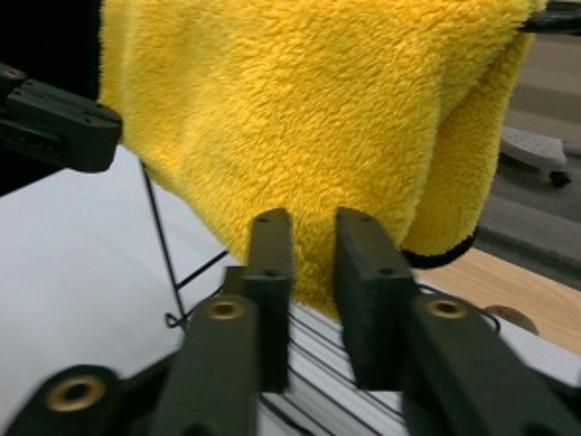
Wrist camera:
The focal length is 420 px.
How far is the spot at pixel <367, 377> from where the picture was taken (inches)?
around 3.2 inches
How far is the spot at pixel <356, 172> from where the picture was taken (inches)?
around 4.2 inches
How far is the spot at pixel <419, 157> from where the picture was taken (inches)?
around 4.0 inches
How far is the yellow towel @ <302, 110> from where the picture was taken (inches)?
around 4.4 inches
How far is the spot at pixel <286, 402> from where the picture was taken (inches)?
around 11.9 inches
How far is the spot at pixel <356, 354> from where the picture was taken (inches)?
around 3.3 inches
